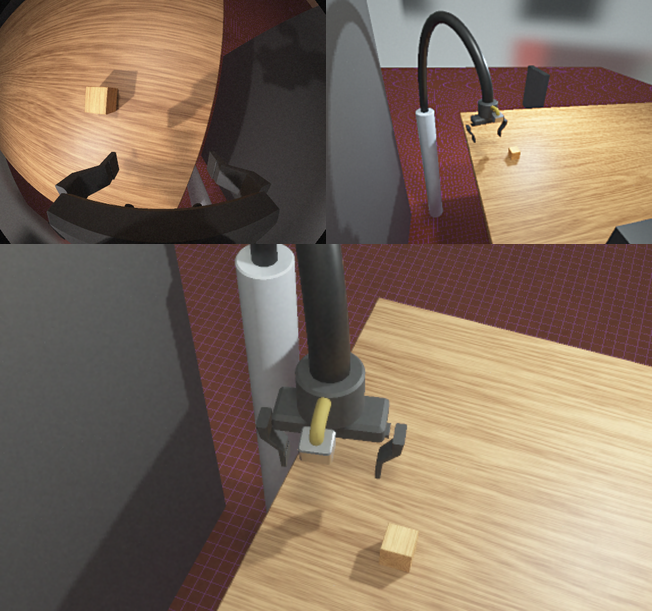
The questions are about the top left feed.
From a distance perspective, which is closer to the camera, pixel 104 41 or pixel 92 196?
pixel 104 41

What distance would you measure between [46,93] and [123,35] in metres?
0.203

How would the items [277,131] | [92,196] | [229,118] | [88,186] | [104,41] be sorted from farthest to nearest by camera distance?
[229,118] > [277,131] > [92,196] > [104,41] > [88,186]

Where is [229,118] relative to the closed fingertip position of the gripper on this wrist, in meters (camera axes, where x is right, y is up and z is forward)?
(0.414, 0.065, 0.562)

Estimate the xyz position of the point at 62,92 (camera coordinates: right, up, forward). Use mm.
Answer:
(-190, 56, 169)

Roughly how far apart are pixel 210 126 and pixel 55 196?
107.1 centimetres

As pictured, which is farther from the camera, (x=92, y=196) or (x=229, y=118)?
(x=229, y=118)

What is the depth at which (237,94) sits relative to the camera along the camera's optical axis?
621mm

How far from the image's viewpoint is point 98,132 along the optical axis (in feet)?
0.602

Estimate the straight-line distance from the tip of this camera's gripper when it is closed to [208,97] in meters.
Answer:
0.115

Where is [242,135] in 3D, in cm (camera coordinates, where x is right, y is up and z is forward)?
(40.1, -6.9, 52.2)

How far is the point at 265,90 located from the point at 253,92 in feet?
0.271

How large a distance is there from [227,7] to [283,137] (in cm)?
132.6

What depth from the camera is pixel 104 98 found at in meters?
0.138

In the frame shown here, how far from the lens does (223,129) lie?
0.727m

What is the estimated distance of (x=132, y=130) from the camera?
0.597ft

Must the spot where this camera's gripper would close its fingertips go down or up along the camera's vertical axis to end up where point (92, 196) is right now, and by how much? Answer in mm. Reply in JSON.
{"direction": "down", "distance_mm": 134}

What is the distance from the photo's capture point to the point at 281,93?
0.959ft

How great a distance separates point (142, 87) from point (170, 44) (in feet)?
0.260

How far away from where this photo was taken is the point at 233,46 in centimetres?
81.7

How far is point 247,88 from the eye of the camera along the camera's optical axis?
1.712 feet

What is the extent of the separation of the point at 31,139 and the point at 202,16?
491 mm

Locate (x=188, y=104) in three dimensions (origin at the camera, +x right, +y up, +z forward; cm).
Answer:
(3.7, 2.5, 17.3)

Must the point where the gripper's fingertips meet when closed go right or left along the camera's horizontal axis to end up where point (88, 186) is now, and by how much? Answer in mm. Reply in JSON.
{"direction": "left", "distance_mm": 65}

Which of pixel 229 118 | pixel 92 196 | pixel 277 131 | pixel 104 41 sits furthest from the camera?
pixel 229 118

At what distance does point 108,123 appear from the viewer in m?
0.180
